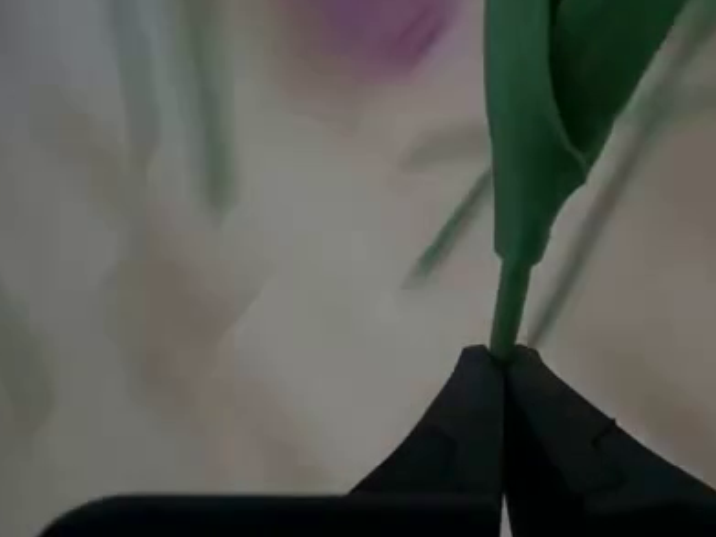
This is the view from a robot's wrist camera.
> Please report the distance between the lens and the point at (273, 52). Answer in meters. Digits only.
0.310
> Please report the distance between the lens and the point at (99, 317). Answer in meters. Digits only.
0.339
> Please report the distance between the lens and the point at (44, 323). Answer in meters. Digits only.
0.356
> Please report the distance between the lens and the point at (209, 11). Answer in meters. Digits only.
0.331
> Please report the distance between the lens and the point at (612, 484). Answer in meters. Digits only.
0.057
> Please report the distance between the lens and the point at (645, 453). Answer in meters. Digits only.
0.063
